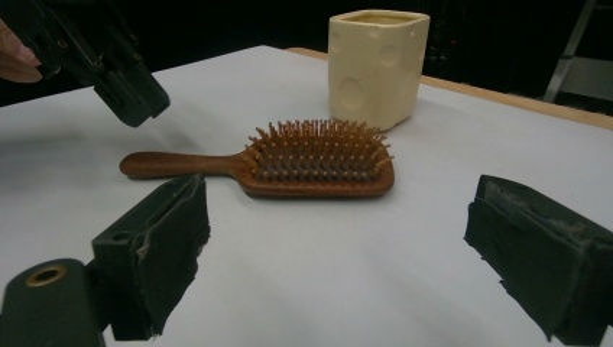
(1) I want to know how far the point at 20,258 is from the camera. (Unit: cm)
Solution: Estimated at 21.3 cm.
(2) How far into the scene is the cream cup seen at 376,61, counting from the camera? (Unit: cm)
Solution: Looks like 29.1 cm.
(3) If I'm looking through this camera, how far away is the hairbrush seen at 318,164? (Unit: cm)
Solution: Estimated at 25.6 cm.
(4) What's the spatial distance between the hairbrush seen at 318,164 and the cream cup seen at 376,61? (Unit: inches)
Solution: My estimate is 4.6 in.
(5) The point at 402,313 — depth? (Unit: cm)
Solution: I'd estimate 17.2 cm.
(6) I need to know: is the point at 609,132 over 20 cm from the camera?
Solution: Yes.
